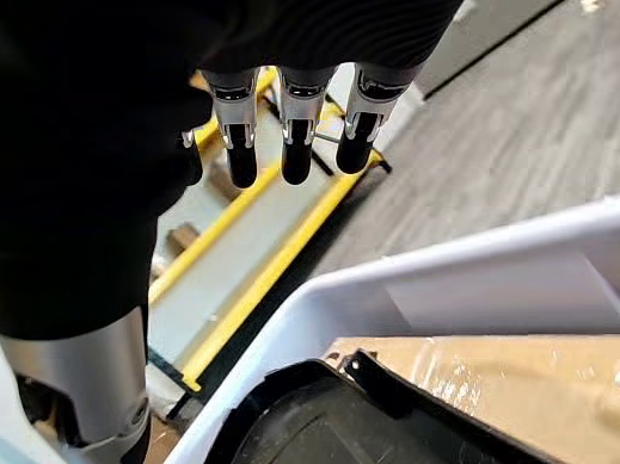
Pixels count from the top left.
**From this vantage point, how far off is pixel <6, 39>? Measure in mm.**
About 40 millimeters.

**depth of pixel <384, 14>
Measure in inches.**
About 3 inches.

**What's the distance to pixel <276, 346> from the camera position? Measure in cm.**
About 30 centimeters.

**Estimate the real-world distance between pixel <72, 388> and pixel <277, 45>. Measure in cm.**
About 8 centimeters.

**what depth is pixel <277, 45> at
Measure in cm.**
About 7 centimeters.

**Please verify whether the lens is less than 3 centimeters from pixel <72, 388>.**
Nope.

